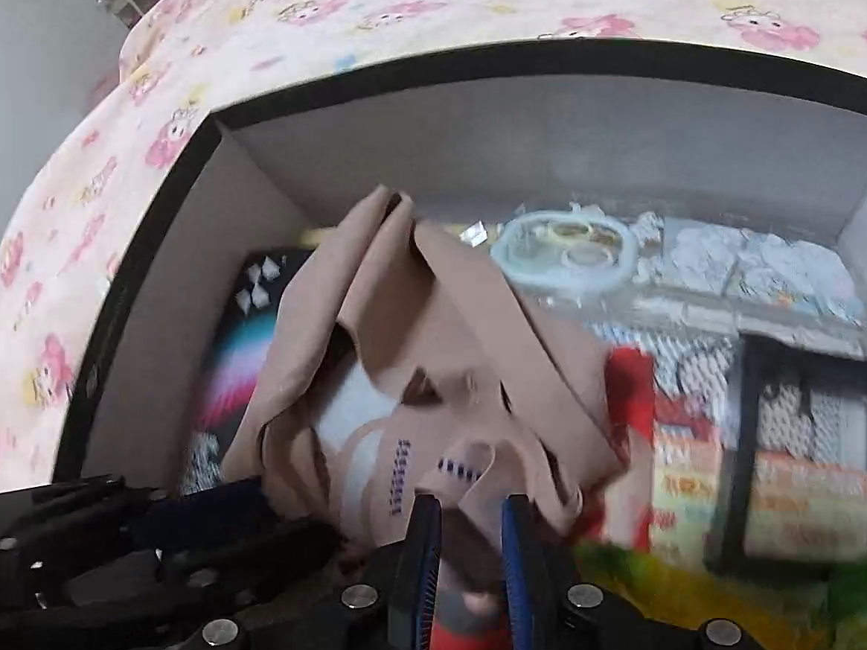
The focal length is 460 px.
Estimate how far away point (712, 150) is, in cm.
13.4
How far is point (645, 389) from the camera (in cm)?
14.0
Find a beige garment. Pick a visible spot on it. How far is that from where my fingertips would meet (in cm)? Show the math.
Where the fingertips would meet: at (473, 515), depth ≈ 12.9 cm
Beige garment: at (494, 385), depth ≈ 13.5 cm
Forward = object depth - fingertip depth = 13.5 - 12.9 = 0.6 cm
Right of the fingertips ≈ 0.6 cm
Down from the fingertips ≈ -3.8 cm
Straight-line distance = √(forward² + right² + down²) = √(0.6² + 0.6² + (-3.8)²) = 3.9 cm
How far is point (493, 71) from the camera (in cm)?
13.0
